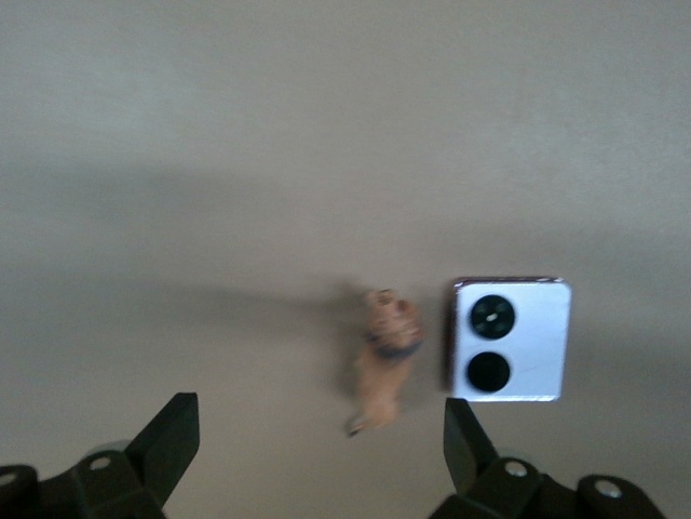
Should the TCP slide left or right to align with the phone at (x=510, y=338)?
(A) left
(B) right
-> B
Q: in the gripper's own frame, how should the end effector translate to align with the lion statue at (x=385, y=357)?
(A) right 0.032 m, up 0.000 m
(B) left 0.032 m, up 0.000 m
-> A
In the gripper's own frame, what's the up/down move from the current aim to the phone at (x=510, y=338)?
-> Up 0.005 m
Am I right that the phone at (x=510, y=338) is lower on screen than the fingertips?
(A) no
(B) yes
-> A
